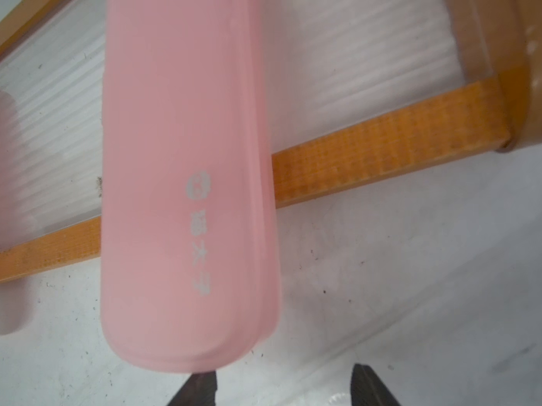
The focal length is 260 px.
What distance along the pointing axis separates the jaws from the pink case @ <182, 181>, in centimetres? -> 3.6
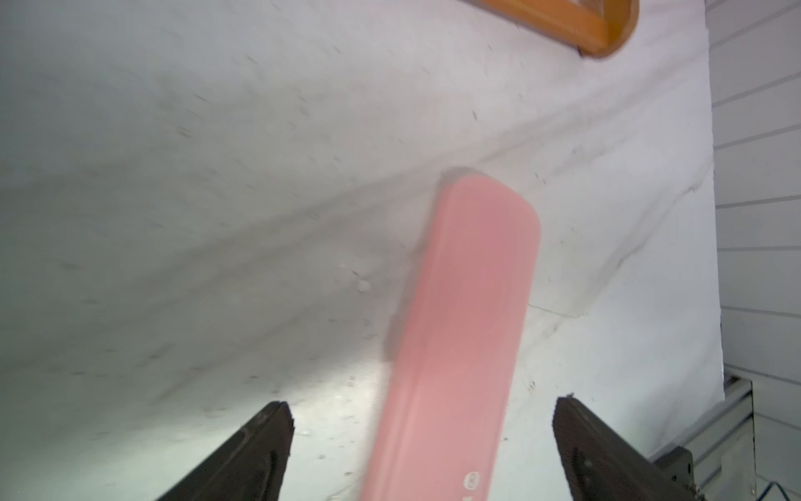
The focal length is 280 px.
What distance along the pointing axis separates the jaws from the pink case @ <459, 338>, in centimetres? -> 7.2
